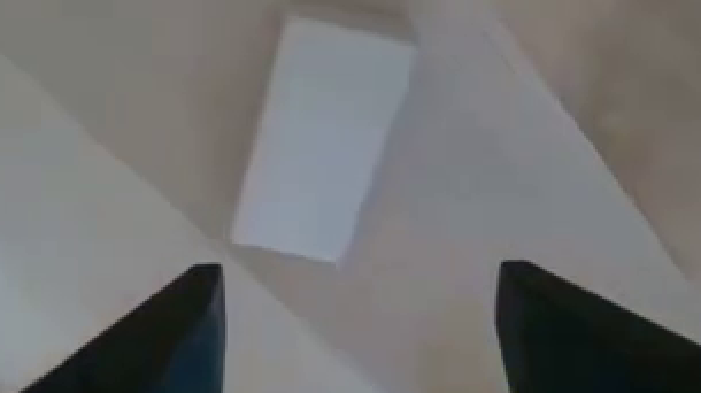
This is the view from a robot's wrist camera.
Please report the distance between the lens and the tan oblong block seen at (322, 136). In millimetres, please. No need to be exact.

roughly 169 mm

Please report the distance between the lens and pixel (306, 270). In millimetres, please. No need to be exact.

roughly 203 mm

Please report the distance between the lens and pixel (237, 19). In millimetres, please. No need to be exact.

roughly 162 mm

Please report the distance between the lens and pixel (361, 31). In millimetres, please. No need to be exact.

roughly 159 mm

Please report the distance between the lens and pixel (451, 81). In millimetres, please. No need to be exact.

roughly 175 mm

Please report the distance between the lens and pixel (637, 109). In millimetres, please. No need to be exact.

roughly 184 mm

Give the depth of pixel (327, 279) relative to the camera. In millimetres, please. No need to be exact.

roughly 206 mm

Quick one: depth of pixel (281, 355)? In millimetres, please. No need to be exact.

roughly 220 mm

